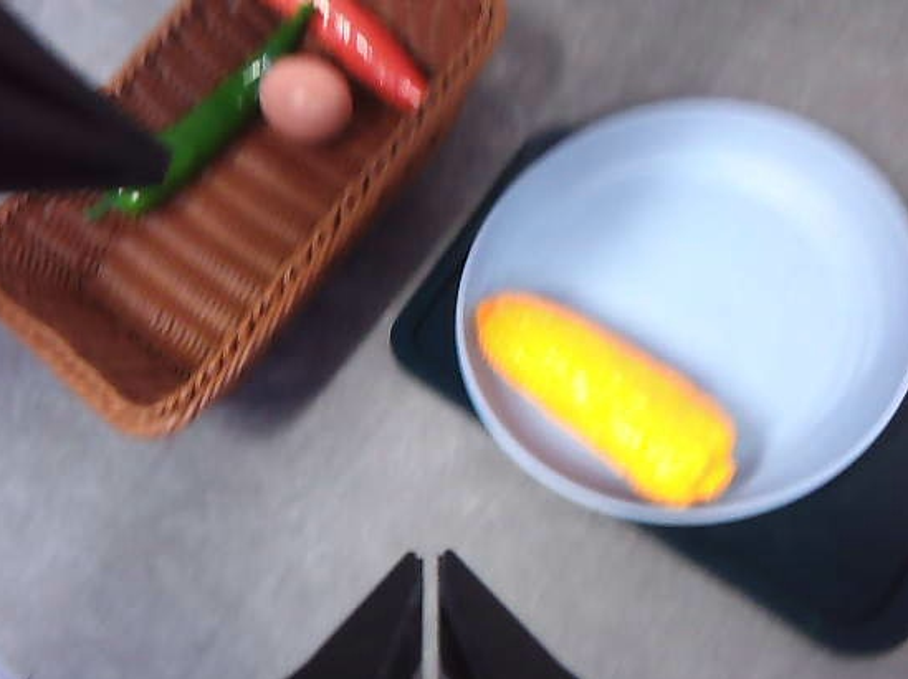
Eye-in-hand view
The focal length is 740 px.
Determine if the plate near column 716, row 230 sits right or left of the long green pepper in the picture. right
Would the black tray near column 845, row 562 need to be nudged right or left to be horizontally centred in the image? left
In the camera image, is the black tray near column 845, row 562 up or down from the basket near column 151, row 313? down
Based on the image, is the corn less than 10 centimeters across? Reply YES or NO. YES
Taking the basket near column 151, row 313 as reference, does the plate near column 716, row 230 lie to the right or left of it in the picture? right
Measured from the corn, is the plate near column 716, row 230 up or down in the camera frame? up
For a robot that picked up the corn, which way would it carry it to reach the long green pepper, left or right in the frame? left
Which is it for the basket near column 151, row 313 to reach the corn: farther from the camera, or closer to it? closer
